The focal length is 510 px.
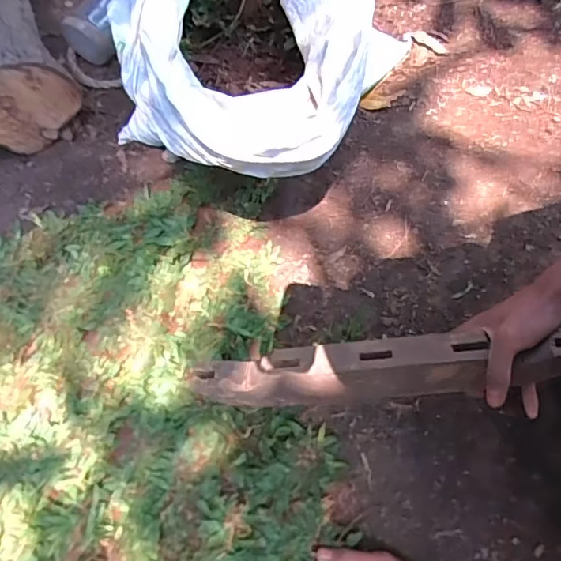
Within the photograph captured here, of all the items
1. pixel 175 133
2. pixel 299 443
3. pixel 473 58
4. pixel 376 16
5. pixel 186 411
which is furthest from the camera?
pixel 376 16

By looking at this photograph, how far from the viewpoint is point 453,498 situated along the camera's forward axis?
0.544m

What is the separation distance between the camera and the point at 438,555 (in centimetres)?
53.3

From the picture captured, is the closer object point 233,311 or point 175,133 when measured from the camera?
point 175,133

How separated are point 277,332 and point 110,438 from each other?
0.743ft

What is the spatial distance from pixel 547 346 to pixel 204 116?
0.376 metres

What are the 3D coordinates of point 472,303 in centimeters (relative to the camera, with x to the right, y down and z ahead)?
(23.6, 2.5, 60.1)

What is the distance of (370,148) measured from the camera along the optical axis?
2.313 feet

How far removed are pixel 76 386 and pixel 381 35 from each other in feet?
2.203

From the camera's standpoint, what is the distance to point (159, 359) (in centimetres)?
68.3

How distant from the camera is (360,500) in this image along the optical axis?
563 mm

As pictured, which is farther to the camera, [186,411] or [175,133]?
[186,411]

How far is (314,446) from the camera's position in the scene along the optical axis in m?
0.581

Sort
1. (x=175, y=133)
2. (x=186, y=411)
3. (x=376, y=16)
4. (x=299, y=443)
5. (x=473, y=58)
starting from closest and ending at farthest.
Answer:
(x=175, y=133)
(x=299, y=443)
(x=186, y=411)
(x=473, y=58)
(x=376, y=16)

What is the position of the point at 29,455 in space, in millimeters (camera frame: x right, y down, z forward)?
(-280, 192, 673)

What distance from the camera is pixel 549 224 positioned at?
0.606 meters

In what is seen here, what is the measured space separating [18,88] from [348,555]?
726 millimetres

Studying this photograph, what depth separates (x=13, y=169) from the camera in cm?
86.3

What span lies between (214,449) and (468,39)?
702 mm

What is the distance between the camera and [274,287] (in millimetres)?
674

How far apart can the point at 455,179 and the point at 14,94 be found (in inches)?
25.12

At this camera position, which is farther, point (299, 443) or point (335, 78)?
point (299, 443)

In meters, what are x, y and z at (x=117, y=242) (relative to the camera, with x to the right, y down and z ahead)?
(-0.219, -0.061, 0.741)
